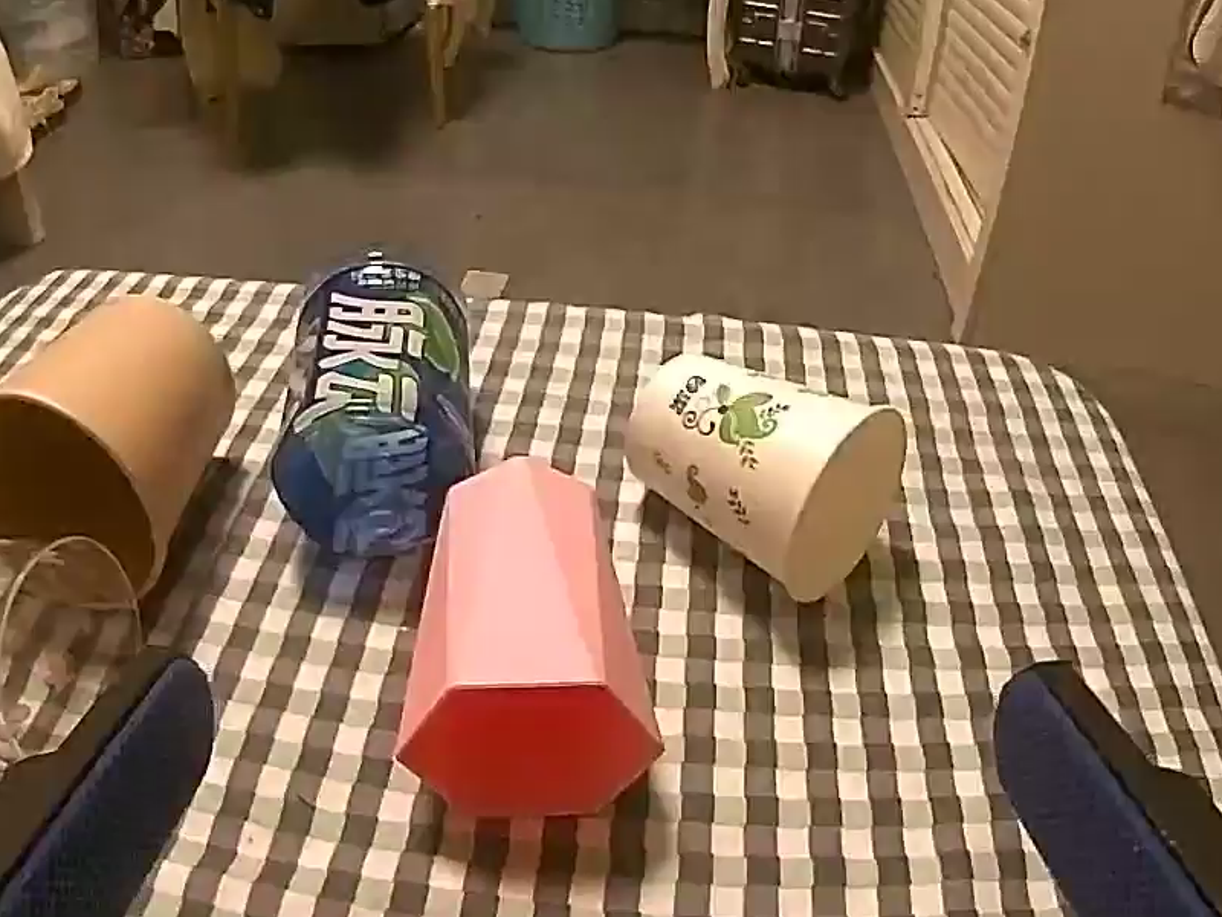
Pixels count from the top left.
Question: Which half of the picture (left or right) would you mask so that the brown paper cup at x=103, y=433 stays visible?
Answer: Right

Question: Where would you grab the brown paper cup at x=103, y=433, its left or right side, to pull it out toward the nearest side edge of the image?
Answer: Left

